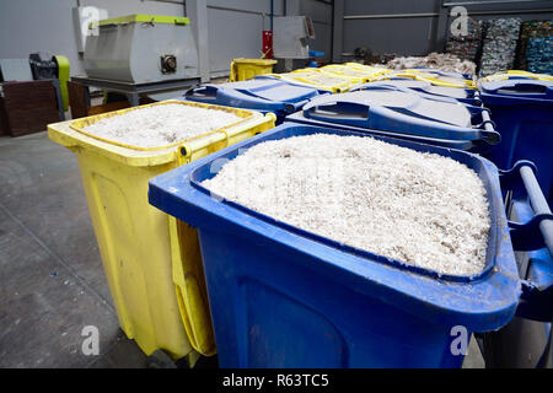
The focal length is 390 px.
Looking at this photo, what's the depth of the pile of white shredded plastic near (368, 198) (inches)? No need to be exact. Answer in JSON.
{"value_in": 31}
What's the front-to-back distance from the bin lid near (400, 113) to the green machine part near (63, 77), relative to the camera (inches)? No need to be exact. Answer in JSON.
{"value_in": 118}
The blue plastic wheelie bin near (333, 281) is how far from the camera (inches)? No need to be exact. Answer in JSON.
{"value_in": 25}
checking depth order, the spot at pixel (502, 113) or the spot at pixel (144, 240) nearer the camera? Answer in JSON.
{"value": "spot at pixel (144, 240)"}
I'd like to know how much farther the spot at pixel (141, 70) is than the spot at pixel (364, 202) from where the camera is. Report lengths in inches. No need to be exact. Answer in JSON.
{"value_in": 79}
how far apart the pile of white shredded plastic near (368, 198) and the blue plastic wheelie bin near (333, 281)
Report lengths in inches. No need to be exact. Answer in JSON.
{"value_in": 9}
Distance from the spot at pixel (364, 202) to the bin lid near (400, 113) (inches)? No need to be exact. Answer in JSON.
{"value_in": 18}
